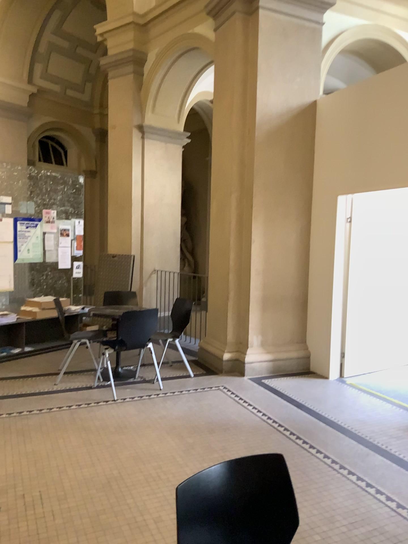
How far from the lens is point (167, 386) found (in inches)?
177

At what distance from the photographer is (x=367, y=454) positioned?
3.16 metres

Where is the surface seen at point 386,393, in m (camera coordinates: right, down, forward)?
(1.73, 1.16, 4.28)

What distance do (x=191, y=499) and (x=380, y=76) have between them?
4263 mm

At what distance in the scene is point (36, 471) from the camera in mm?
2816

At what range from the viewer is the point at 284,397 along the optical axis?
4285mm

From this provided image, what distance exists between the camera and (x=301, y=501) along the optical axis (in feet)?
8.43

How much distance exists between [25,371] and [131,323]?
1.41m

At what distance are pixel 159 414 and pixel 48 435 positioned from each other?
35.3 inches

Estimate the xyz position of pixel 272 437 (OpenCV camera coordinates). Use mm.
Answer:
(507, 1265, 3412)

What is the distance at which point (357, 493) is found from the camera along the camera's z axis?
8.77 ft

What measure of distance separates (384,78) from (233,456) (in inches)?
141

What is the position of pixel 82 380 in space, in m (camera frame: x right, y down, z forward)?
(-1.23, 1.11, 4.55)

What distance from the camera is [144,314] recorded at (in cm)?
422

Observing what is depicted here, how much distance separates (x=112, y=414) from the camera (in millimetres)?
3748

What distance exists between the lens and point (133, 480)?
9.02ft
